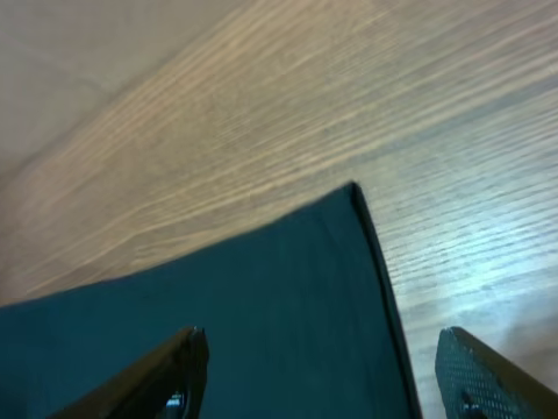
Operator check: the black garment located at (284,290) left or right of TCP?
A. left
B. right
A
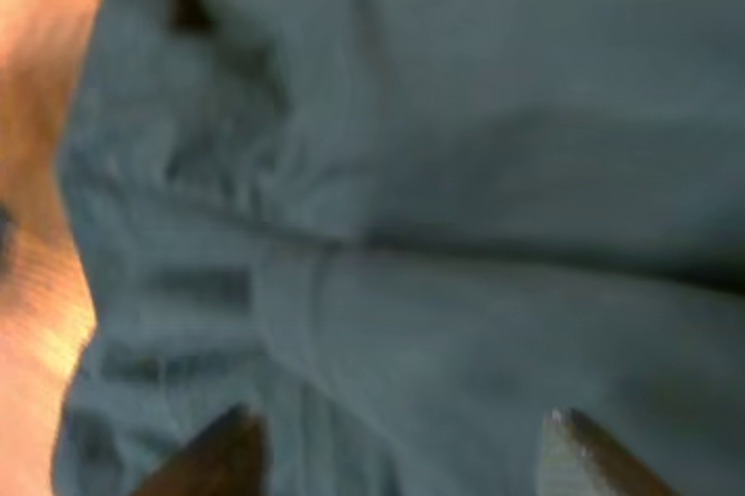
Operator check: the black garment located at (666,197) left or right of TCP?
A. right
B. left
A
